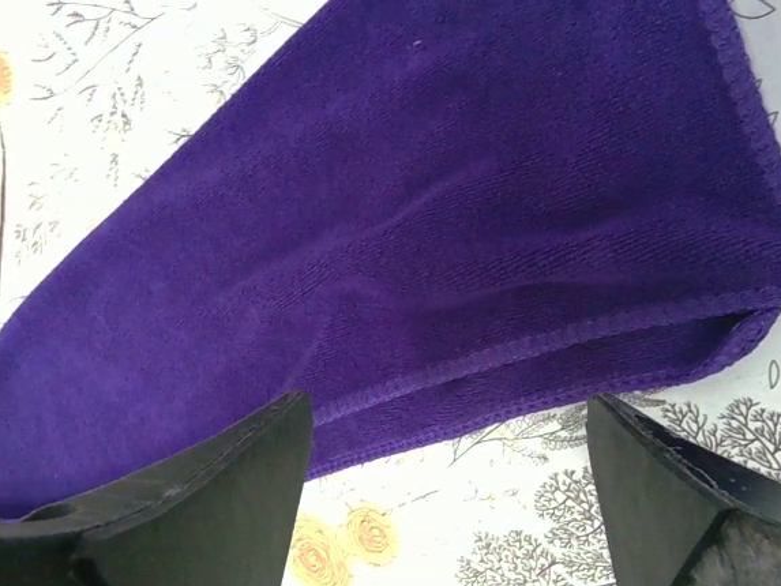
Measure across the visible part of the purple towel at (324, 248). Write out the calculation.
Actual size ~ 14.8 cm
Edge pixels: (276, 55), (377, 455)
Size in the image = sqrt((377 - 276)**2 + (455 - 55)**2) = 413 px
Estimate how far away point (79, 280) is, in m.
0.30
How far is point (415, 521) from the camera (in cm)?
23.0
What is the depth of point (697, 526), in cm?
8.3
